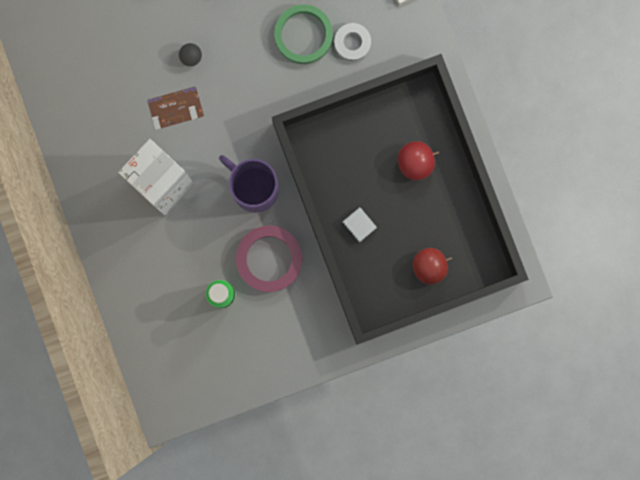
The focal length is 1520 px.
Can you tell how far the box at <157, 177> is from the camera? Depth: 7.8 feet.
How far away does the block at <359, 224> sit from the point where this was shot? It's roughly 8.3 feet from the lens.
For this image, determine the depth of the card at <175, 108>. The card at <175, 108> sits about 8.5 feet away.
Pixel <509, 325>: less than 7 feet from camera? No
How far into the scene is the mug at <252, 184>, counting from the camera? Estimated at 8.4 feet.
How far do you reckon the block at <359, 224> is from the card at <175, 108>? I'd say 1.2 feet.
Estimate the extra distance from the camera to pixel <472, 60> compared with pixel <454, 132>. Around 2.5 feet deeper.
